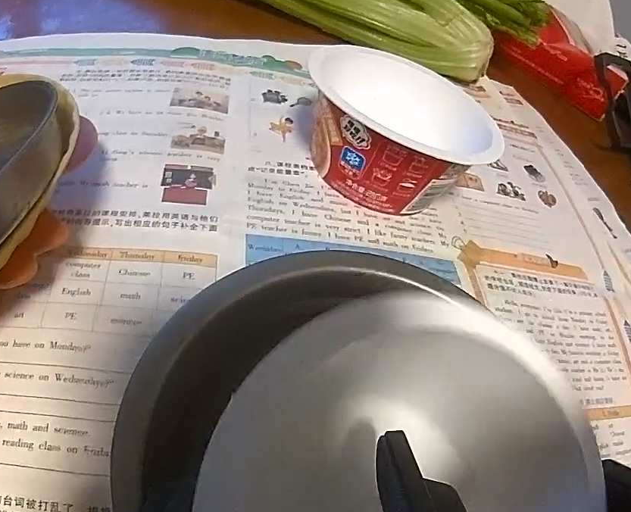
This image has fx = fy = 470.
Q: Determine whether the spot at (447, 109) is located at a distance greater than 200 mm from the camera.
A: Yes
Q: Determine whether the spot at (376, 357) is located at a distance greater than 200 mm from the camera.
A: No
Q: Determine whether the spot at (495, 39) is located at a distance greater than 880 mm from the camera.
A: No
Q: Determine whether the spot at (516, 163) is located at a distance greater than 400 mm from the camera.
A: No
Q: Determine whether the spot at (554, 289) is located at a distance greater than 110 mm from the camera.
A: Yes
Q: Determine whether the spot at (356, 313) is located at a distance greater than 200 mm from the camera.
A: No
